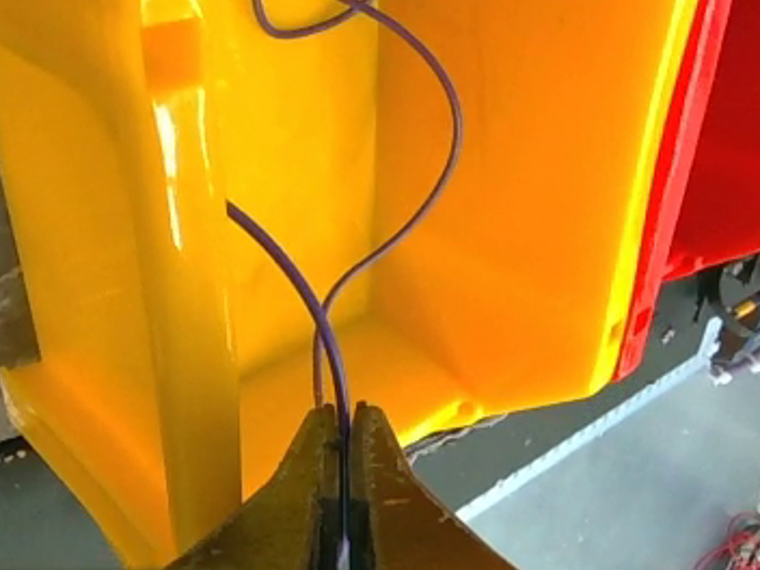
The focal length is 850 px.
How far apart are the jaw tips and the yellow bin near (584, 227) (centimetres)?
From the end effector fingertips to the yellow bin near (584, 227) it is 7cm.
